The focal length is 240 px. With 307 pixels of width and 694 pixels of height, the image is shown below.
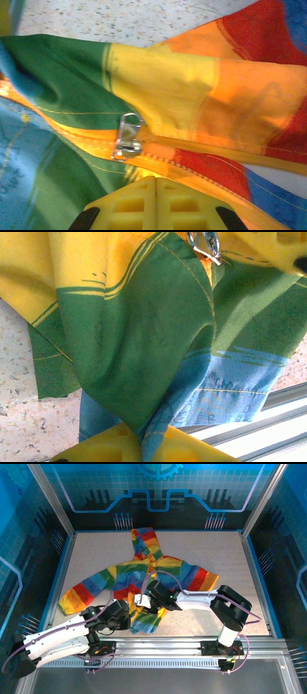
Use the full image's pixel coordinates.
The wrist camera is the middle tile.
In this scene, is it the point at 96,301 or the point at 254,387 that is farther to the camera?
the point at 254,387

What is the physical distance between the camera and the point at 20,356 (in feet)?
0.410

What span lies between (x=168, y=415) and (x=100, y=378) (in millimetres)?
24

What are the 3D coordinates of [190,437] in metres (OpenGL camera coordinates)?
(0.012, -0.029, -0.077)

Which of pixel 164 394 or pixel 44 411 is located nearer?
pixel 164 394

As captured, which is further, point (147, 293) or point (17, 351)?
point (17, 351)

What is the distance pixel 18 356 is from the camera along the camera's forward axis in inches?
4.91

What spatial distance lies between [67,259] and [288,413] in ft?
0.755

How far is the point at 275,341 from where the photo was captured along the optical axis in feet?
0.449

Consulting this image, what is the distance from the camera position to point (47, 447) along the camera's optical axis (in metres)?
0.141

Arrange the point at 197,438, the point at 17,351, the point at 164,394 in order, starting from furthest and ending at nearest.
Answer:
the point at 197,438, the point at 17,351, the point at 164,394

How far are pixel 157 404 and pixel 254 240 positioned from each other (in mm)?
71

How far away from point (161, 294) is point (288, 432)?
221mm

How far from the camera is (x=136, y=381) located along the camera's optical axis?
0.070 m

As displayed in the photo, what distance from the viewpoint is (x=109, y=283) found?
0.077 meters

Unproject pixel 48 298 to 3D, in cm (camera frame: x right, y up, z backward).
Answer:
(-4.6, 2.1, -10.1)

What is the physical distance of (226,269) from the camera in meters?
0.117

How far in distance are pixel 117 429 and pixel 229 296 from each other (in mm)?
85

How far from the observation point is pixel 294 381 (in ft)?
0.706

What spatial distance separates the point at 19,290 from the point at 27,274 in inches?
0.44

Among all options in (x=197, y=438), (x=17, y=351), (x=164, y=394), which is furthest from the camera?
(x=197, y=438)

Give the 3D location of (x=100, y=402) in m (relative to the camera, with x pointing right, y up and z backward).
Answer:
(-0.017, -0.017, -0.073)

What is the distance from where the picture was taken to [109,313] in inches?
2.96
